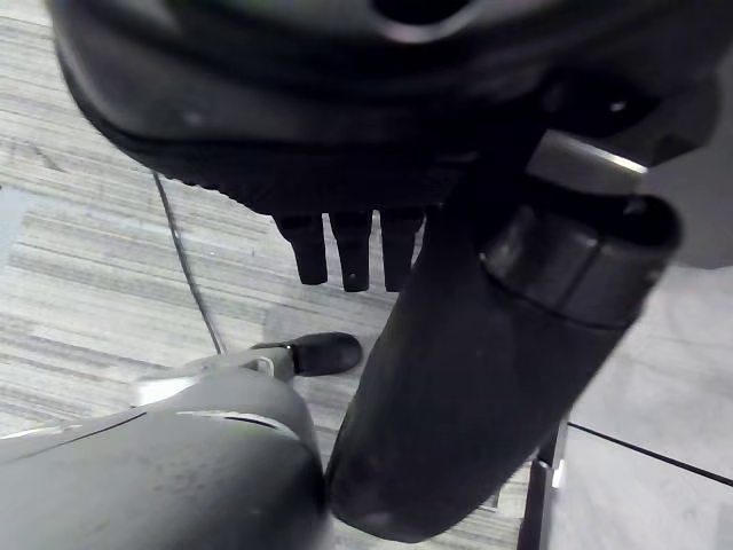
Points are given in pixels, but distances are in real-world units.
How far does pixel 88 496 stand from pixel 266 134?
82mm

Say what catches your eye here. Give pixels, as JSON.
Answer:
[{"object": "striped floor", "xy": [80, 262]}]

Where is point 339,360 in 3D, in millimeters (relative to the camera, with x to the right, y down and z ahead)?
(-72, 118, 587)

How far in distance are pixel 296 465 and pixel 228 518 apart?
0.036 meters

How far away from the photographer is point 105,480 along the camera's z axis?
3.07 inches

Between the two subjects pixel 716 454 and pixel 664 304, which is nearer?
pixel 716 454

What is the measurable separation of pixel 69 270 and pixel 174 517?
70.2 cm

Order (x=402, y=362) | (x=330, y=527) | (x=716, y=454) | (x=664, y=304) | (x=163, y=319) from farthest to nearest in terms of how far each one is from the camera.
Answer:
(x=163, y=319)
(x=664, y=304)
(x=716, y=454)
(x=330, y=527)
(x=402, y=362)

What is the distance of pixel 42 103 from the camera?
1.957 feet

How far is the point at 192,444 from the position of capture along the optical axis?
102 millimetres

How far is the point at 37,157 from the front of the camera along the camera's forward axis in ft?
1.929

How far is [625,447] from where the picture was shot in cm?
45.1

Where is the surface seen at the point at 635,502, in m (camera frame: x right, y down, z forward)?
(0.306, 0.255, 0.418)

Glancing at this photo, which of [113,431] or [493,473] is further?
[113,431]

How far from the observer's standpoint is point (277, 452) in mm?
117

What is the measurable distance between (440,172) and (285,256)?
0.585 m

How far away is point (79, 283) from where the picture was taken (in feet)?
1.910

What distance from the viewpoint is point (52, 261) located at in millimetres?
579
